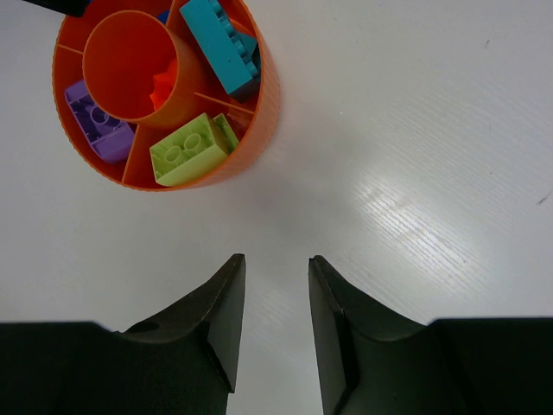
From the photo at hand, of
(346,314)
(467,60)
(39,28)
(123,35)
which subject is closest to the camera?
(346,314)

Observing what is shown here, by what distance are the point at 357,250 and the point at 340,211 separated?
38 millimetres

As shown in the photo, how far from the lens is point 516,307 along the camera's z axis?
28.4cm

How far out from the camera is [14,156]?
0.349 m

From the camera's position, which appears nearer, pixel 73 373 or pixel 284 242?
pixel 73 373

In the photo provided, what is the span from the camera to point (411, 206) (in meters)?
0.290

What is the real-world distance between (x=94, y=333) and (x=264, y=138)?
0.237 metres

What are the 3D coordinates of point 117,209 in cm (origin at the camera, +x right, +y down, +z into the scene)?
(-16.4, -0.2, 33.7)

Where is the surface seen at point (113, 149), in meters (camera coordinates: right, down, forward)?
(-0.119, -0.044, 0.237)

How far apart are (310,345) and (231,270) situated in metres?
0.228

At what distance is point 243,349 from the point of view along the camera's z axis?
0.330 meters

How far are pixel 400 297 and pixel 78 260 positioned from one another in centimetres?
32.2

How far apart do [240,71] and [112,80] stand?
0.274 feet

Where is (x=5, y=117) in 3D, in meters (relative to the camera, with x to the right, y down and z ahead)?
(-0.286, -0.097, 0.346)

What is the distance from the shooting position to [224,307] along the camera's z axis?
0.093 metres

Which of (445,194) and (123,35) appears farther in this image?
(445,194)

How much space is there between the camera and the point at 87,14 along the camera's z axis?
22.9cm

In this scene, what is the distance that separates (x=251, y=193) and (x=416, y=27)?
196 mm

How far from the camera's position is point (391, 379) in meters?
0.052

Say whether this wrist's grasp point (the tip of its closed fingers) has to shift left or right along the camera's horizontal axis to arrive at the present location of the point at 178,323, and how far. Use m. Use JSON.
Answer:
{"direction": "left", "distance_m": 0.021}

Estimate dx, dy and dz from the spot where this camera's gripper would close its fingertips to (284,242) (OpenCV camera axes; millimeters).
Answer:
(4, 7, 163)

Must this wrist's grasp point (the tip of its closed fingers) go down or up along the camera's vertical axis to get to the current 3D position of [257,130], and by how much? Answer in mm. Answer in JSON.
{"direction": "up", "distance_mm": 75}

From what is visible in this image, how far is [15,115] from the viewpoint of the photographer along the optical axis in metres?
0.344

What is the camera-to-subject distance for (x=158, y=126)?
0.223 meters

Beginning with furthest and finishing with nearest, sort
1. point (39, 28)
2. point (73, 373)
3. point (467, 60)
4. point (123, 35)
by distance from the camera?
point (39, 28) > point (467, 60) > point (123, 35) > point (73, 373)

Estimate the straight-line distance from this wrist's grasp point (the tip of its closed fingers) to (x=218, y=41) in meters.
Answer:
0.150

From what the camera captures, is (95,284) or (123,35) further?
(95,284)
